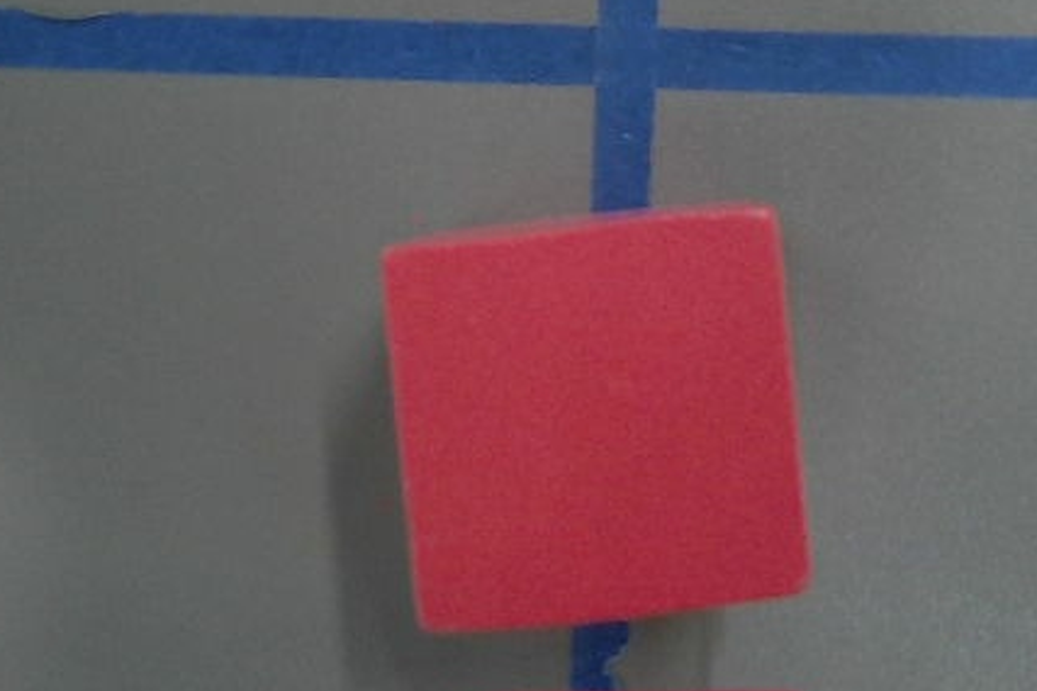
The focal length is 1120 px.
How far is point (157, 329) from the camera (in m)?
0.194
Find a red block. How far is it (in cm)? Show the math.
Pixel: (595, 375)
Edges: (578, 220), (616, 619)
Size in the image = √((616 − 578)² + (619 − 220)²) = 401 px
Actual size ≈ 5.1 cm
Depth = focal length × actual size ÷ size in the image = 1120 × 5.1 ÷ 401 = 14.2 cm
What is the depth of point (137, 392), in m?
0.195
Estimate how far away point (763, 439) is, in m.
0.140
